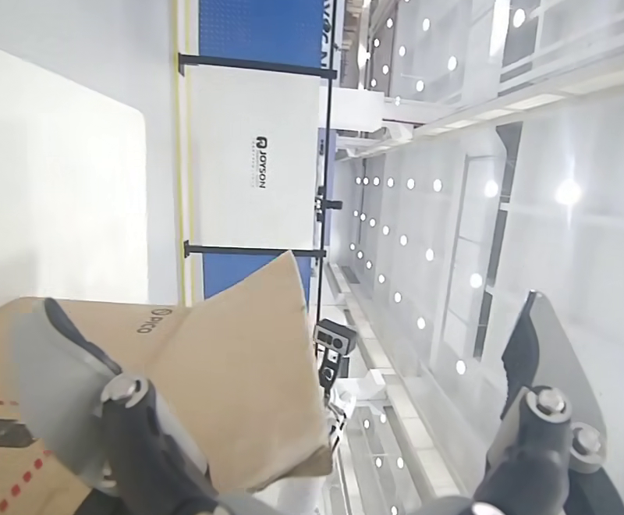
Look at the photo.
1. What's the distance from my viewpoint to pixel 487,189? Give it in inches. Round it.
211 in
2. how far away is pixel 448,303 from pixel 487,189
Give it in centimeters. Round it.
190 cm
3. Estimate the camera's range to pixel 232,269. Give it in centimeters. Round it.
318 cm
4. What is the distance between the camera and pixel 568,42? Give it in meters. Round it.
3.90 m
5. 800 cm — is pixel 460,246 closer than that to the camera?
yes
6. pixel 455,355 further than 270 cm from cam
yes
